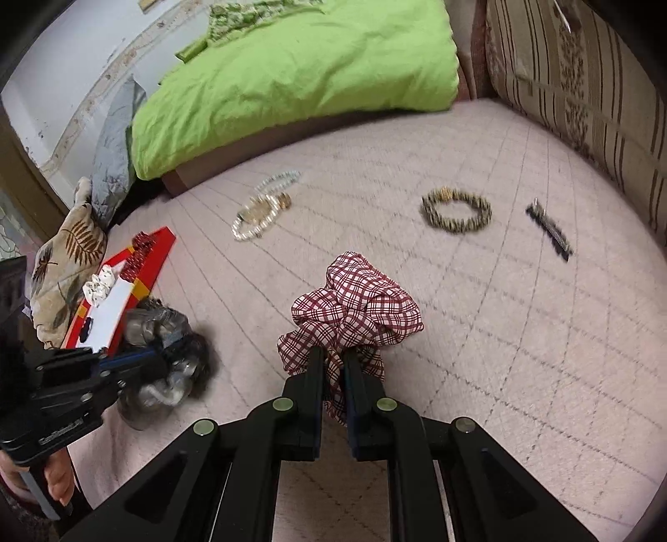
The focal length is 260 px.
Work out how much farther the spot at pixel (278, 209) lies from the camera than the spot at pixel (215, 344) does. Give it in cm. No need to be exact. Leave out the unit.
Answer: 8
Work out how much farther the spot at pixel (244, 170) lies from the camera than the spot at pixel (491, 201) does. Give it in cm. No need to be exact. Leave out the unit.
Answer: 24
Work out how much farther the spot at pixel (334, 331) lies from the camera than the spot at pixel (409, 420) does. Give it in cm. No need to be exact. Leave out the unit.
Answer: 5
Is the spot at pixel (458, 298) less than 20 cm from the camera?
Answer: Yes.
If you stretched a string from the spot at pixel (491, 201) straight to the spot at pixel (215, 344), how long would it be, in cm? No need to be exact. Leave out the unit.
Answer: 29
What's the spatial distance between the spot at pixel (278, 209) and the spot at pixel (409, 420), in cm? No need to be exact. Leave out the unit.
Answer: 27
